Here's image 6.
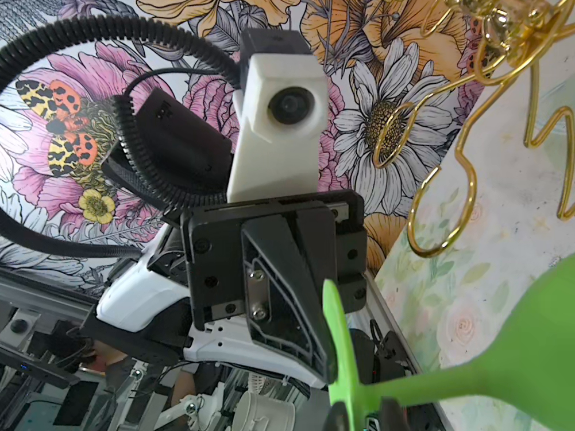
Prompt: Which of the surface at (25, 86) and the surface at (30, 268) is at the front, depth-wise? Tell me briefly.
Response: Going with the surface at (25, 86).

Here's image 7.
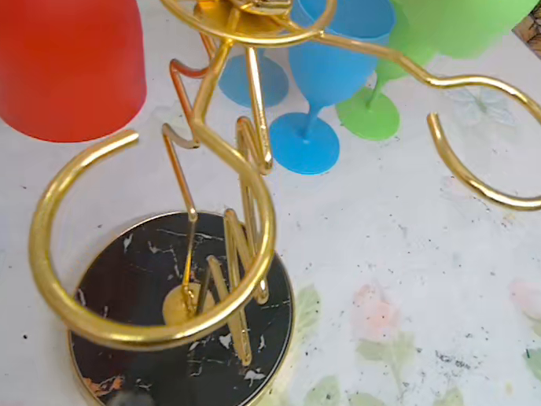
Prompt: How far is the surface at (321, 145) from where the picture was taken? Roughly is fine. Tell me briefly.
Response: About 543 millimetres from the camera.

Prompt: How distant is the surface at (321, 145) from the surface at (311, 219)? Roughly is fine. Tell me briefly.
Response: About 82 millimetres apart.

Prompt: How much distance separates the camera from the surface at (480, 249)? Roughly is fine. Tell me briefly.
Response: About 508 millimetres from the camera.

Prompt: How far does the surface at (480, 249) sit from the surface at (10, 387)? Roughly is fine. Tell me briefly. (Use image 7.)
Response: Looks like 388 millimetres.

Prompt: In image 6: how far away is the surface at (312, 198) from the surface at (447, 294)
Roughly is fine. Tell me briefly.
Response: Close to 454 millimetres.

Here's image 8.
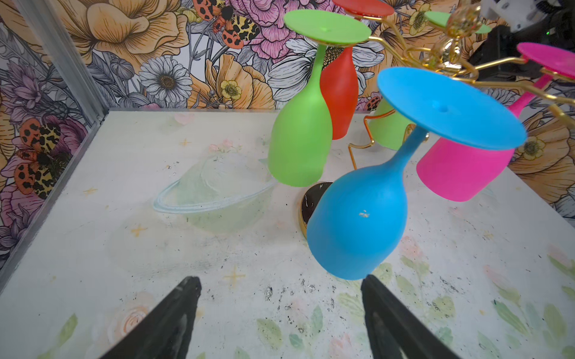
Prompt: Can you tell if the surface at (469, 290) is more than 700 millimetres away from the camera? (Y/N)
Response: N

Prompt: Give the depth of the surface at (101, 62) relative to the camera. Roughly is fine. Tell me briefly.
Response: 470 millimetres from the camera.

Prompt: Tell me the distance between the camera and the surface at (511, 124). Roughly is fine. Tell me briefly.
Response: 107 millimetres or so.

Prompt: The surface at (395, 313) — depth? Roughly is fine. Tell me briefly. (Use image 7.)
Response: It's about 461 millimetres away.

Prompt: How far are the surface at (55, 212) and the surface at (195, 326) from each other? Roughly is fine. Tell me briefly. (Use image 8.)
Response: Roughly 314 millimetres.

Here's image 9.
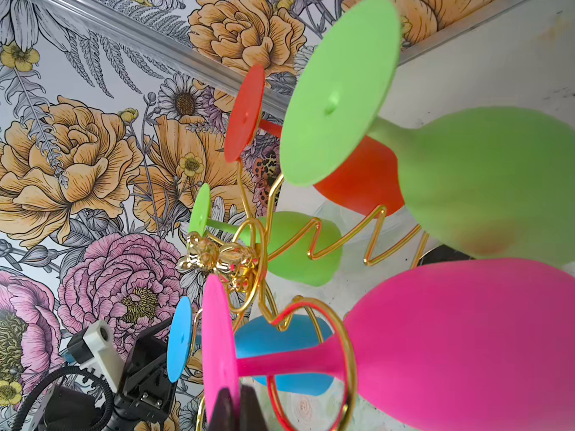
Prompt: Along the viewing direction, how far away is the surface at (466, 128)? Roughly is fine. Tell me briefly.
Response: Somewhere near 159 millimetres.

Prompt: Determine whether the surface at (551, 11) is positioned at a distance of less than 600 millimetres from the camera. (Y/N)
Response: Y

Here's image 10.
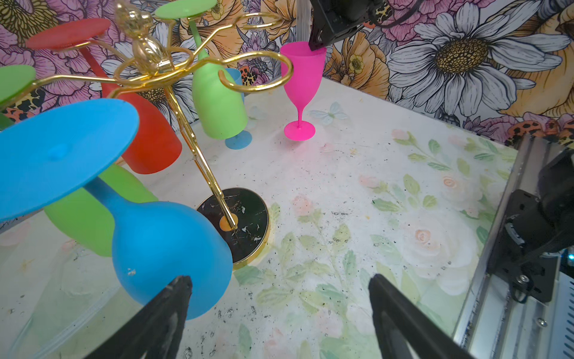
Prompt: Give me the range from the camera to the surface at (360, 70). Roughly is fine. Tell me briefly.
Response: Approximately 725 millimetres.

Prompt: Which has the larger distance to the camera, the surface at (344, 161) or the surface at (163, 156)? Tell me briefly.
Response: My answer is the surface at (344, 161).

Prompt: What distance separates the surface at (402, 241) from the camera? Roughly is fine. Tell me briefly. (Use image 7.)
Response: I'd say 499 millimetres.

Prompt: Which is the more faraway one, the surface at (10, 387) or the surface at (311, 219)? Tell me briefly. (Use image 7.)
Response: The surface at (311, 219) is more distant.

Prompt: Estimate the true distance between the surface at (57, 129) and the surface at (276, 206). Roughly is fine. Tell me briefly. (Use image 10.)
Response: roughly 349 millimetres

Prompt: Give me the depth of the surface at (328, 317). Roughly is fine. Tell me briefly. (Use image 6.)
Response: Around 137 millimetres.

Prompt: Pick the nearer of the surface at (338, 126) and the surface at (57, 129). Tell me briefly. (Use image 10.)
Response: Looks like the surface at (57, 129).

